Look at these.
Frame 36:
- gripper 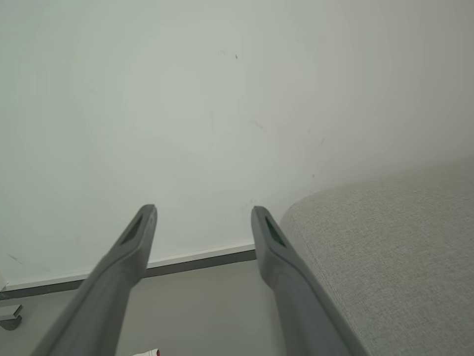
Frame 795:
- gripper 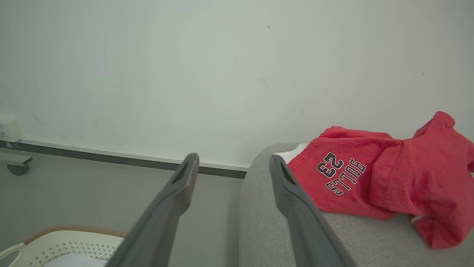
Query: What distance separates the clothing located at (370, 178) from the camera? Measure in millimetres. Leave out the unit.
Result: 241
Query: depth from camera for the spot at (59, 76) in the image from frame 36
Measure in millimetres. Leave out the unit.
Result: 547
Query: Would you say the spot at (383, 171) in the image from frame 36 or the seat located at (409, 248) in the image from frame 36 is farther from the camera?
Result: spot at (383, 171) in the image from frame 36
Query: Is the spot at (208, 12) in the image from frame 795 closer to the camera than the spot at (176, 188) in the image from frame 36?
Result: Yes
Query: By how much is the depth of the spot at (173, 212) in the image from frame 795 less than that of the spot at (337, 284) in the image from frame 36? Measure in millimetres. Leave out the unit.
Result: 204
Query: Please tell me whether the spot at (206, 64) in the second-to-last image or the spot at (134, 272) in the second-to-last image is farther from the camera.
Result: spot at (206, 64) in the second-to-last image
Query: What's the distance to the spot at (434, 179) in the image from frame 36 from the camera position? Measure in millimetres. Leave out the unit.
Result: 375
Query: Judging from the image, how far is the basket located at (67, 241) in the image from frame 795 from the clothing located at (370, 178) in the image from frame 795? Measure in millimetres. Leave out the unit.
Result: 619
